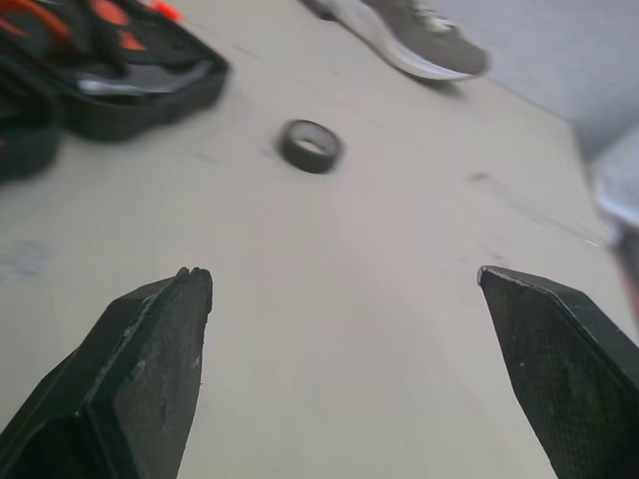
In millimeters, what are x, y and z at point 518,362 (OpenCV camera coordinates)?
(43, 26, 84)

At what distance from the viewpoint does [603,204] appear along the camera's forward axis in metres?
0.467

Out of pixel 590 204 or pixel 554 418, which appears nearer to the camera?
pixel 554 418

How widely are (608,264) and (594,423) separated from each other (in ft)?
1.281

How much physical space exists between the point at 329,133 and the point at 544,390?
25.0 cm

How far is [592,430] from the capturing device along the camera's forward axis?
0.201ft

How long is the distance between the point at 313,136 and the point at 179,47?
114 mm

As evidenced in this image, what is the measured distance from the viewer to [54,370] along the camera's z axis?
0.197ft

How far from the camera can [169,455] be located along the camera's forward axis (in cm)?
7.0

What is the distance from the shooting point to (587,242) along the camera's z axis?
38.8 cm

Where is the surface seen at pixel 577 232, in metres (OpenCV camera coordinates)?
(0.263, -0.009, 0.395)

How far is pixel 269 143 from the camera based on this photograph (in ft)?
0.921

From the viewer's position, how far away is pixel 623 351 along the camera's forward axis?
6.0cm

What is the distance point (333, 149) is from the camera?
0.932 feet

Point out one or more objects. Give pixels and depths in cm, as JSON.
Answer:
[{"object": "tape roll", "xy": [311, 147], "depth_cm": 27.5}]

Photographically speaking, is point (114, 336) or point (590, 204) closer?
point (114, 336)

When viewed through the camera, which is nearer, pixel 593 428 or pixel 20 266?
pixel 593 428
